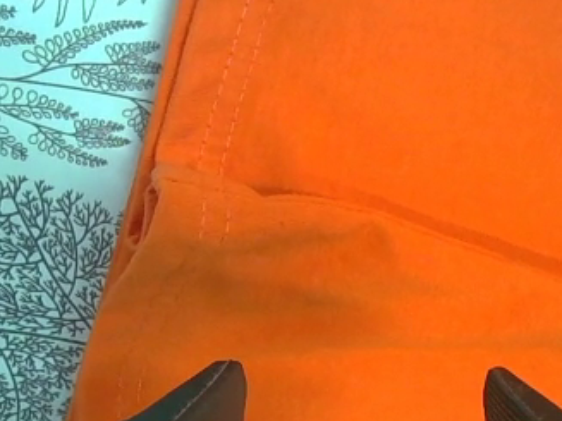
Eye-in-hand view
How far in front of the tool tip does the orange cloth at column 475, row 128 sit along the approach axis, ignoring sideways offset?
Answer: Looks like 8.2 cm.
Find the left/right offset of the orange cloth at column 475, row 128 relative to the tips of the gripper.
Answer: Looks like 3.3 cm right.
